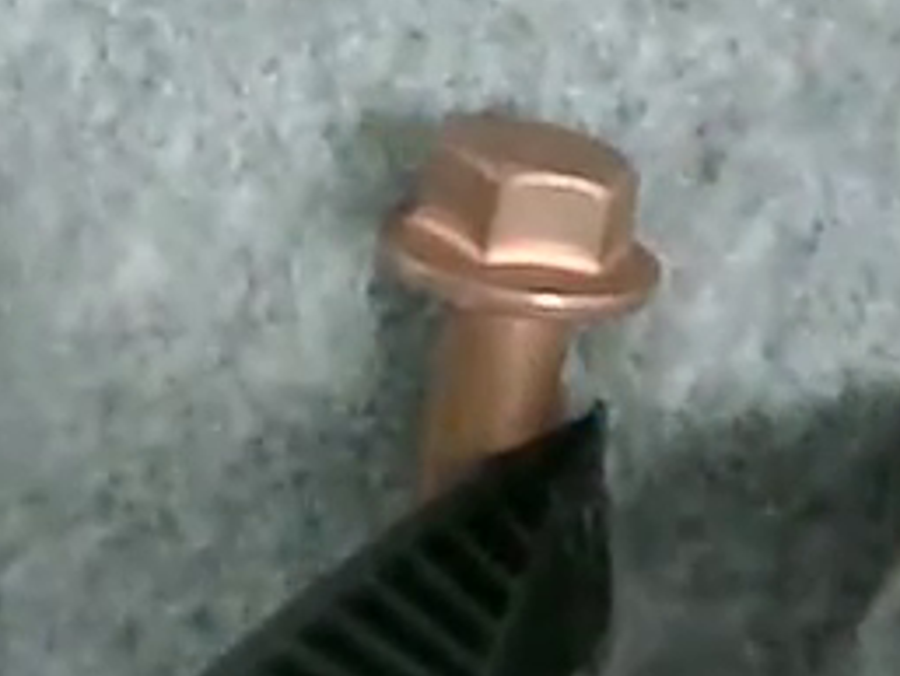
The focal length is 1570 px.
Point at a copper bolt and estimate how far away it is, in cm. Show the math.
Location: (516, 236)
Edges: (497, 118), (547, 430)
Size in pixels = sqrt((547 - 497)**2 + (430 - 118)**2) = 316 px
Physical size ~ 2.3 cm
Depth = focal length * physical size / size in pixels = 1570 * 2.3 / 316 = 11.4 cm
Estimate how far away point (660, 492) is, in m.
0.12
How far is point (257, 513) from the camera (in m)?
0.13
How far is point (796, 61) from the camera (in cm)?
11.5
